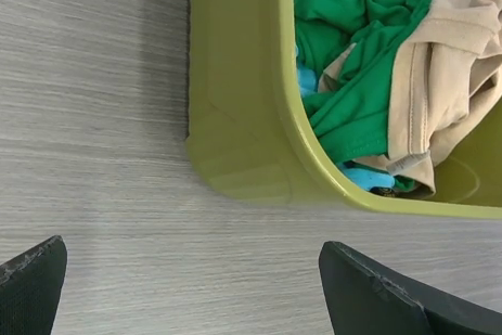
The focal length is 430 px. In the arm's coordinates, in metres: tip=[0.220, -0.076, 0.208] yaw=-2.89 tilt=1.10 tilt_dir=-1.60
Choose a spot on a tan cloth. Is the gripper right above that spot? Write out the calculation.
Tan cloth: pixel (457, 65)
Where the gripper would land: (73, 251)
Error right in the image ≈ 0.216 m
Error up in the image ≈ 0.126 m
Image right, in the arm's axes = (cos(yaw), sin(yaw)) = (cos(-2.89), sin(-2.89)) = (-0.969, -0.249)
Image up, in the arm's axes = (-sin(yaw), cos(yaw)) = (0.249, -0.969)
Move = error right × image right + error up × image up = 0.216 × (-0.969, -0.249) + 0.126 × (0.249, -0.969) = (-0.178, -0.176) m
Target = tip + move = (0.220, -0.076) + (-0.178, -0.176) = (0.042, -0.252) m
Length of the move = √((-0.178)² + (-0.176)²) = 0.250 m
Lined up (within 0.02 m)? 0.250 ≥ 0.02, so no
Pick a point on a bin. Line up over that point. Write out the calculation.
Bin: pixel (254, 147)
Where the gripper would land: (73, 251)
Error right in the image ≈ 0.087 m
Error up in the image ≈ 0.065 m
Image right, in the arm's axes = (cos(yaw), sin(yaw)) = (cos(-2.89), sin(-2.89)) = (-0.969, -0.249)
Image up, in the arm's axes = (-sin(yaw), cos(yaw)) = (0.249, -0.969)
Move = error right × image right + error up × image up = 0.087 × (-0.969, -0.249) + 0.065 × (0.249, -0.969) = (-0.068, -0.085) m
Target = tip + move = (0.220, -0.076) + (-0.068, -0.085) = (0.152, -0.161) m
Length of the move = √((-0.068)² + (-0.085)²) = 0.109 m
Lined up already (within 0.02 m)? 0.109 ≥ 0.02, so no
